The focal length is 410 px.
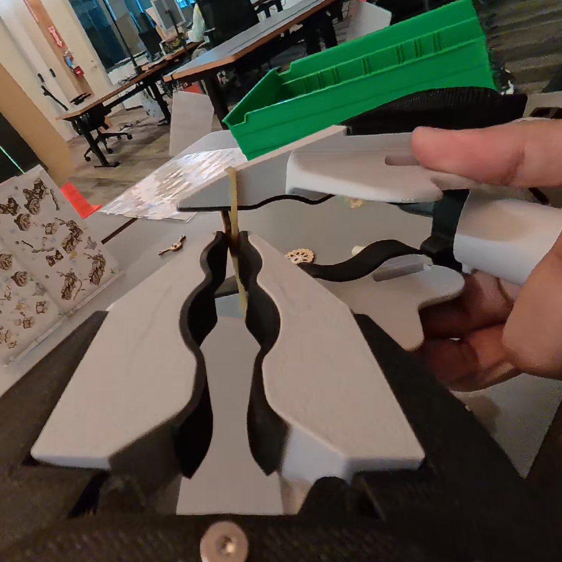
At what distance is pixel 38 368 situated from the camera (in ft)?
0.244

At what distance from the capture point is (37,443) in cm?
6.2

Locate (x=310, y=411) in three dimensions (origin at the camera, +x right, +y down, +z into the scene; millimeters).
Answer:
(4, 23, 73)

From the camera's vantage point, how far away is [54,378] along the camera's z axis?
0.073 m

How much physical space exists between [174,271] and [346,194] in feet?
0.182

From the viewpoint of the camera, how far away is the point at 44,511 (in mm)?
54

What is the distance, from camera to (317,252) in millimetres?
398

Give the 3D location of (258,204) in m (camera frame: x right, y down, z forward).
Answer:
(-0.010, -0.028, 0.144)

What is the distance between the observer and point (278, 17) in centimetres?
275.1

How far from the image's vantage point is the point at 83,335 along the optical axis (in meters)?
0.083

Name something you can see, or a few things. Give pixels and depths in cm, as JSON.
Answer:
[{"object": "thin pale wooden stick", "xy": [234, 203], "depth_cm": 13.7}, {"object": "grey tabletop", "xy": [146, 248], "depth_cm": 54.0}]

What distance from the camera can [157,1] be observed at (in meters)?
3.759
